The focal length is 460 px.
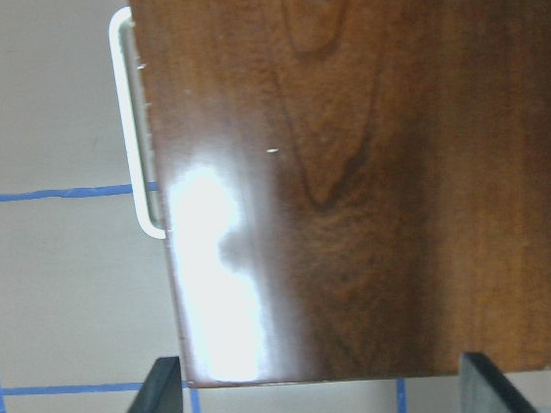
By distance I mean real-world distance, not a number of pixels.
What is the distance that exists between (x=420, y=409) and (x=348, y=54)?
1.449 ft

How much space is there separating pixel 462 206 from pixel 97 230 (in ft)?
1.291

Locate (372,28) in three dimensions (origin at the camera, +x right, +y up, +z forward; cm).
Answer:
(5.5, 10.2, 25.8)

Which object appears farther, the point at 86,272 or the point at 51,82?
the point at 86,272

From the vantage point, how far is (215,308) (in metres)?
0.294

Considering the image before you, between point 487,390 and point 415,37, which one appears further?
point 415,37

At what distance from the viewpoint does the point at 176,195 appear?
281 mm

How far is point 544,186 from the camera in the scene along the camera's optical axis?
0.880 feet

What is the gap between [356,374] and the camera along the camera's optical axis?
0.297 m

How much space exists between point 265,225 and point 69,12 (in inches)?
13.85

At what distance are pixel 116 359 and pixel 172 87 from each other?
0.391m

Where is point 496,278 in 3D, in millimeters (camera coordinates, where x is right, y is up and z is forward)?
(136, -45, 280)

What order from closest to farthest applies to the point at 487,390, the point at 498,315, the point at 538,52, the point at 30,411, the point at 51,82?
1. the point at 487,390
2. the point at 538,52
3. the point at 498,315
4. the point at 51,82
5. the point at 30,411

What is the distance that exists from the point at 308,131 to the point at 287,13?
68 mm

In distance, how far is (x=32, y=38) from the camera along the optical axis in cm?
47.9

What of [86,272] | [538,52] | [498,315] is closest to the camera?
[538,52]

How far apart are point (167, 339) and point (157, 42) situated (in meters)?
0.370

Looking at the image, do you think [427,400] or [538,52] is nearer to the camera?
[538,52]

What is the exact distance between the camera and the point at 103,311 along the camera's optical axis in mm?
531

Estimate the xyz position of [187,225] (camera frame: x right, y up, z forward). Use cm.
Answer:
(-5.5, -1.2, 28.4)

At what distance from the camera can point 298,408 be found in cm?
54.0

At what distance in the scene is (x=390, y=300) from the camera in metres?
0.287

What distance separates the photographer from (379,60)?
0.261 meters
